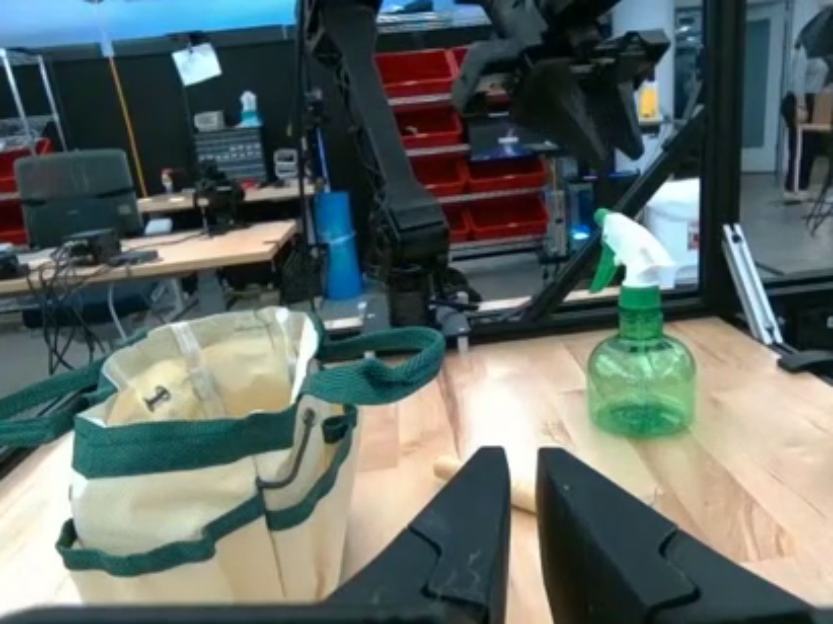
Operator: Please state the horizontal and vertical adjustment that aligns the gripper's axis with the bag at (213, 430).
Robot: 109 mm to the left / 55 mm down.
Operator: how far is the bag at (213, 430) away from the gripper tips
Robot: 182 mm.
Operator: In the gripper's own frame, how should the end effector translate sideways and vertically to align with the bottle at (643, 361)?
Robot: 124 mm to the right / 110 mm down.
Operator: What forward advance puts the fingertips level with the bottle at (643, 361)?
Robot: 375 mm.
